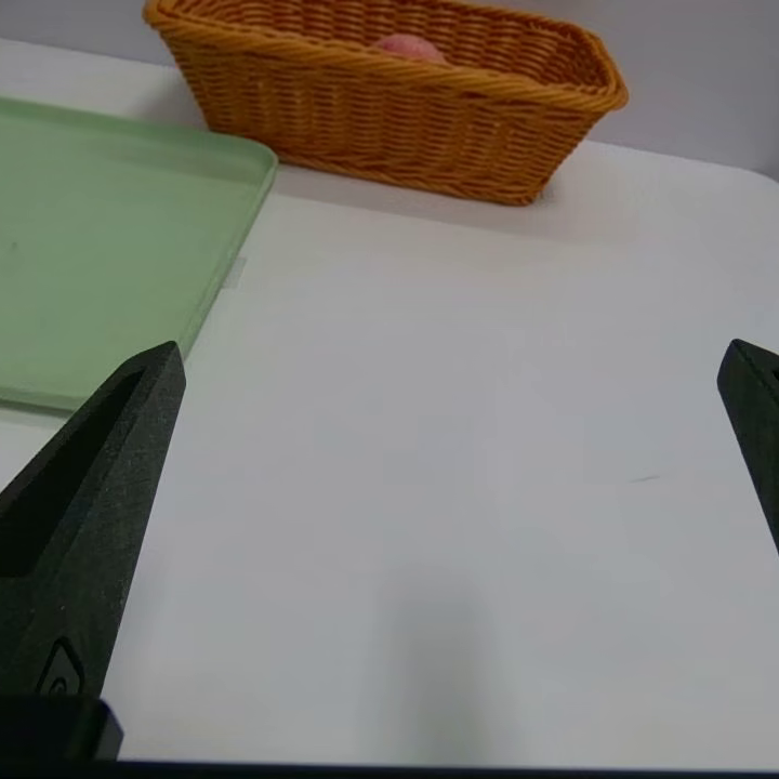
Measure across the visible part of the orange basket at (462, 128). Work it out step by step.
True size ≈ 25.4 cm
Edge pixels: (169, 47), (594, 122)
Size in the image = √((594 - 169)² + (122 - 47)²) = 432 px
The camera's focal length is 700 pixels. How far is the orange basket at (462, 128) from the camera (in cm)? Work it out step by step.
Distance = focal length × true size / size in the image = 700 × 25.4 / 432 = 41.2 cm
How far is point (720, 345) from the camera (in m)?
0.378
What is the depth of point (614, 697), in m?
0.213
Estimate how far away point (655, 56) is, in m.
0.560
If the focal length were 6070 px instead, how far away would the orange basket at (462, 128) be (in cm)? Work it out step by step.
Distance = focal length × true size / size in the image = 6070 × 25.4 / 432 = 356.9 cm
